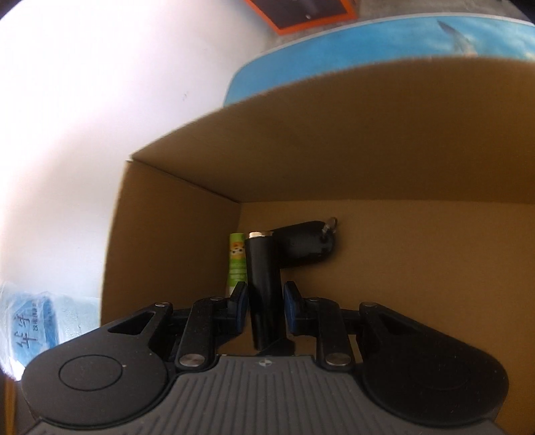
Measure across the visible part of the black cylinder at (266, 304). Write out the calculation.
Physical size: about 6.3 cm
Edges: (259, 232), (270, 344)
Apparent size = sqrt((270 - 259)^2 + (344 - 232)^2) = 113 px
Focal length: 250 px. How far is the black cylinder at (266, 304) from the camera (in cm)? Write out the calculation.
Distance = focal length * physical size / apparent size = 250 * 6.3 / 113 = 13.9 cm
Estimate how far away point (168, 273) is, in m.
0.156
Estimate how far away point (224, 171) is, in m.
0.140
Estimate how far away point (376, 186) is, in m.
0.125
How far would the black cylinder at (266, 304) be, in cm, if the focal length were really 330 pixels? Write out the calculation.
Distance = focal length * physical size / apparent size = 330 * 6.3 / 113 = 18.4 cm
